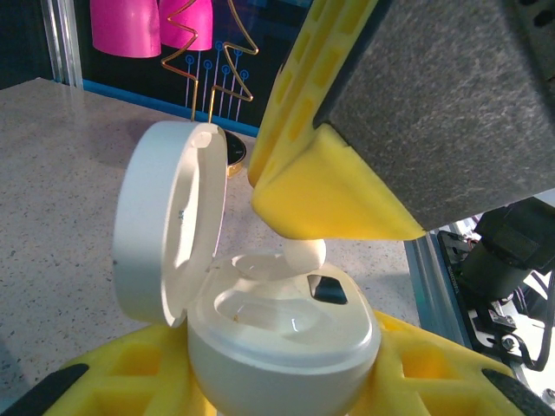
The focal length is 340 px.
Does the white charging case at <286, 342> appear closer to the camera than the spot at <520, 235> in this picture? (yes/no)
Yes

Could you estimate how far the spot at <304, 188> is from the camera?
Roughly 2.8 inches from the viewpoint.

How much distance separates the camera from the spot at <207, 279>?
Estimated at 3.1 inches.

What is the distance between the camera and the spot at <154, 370>?
Roughly 2.6 inches from the viewpoint.

State how much farther from the camera the spot at <493, 254> is than the spot at <306, 287>.
Estimated 12.0 inches.

How far does the spot at <43, 58> lie from the point of view of this shot?
25.4 inches from the camera.

What's the as-the-crow-flies distance from the white charging case at <286, 342> to the spot at <493, 254>?
approx 16.2 inches

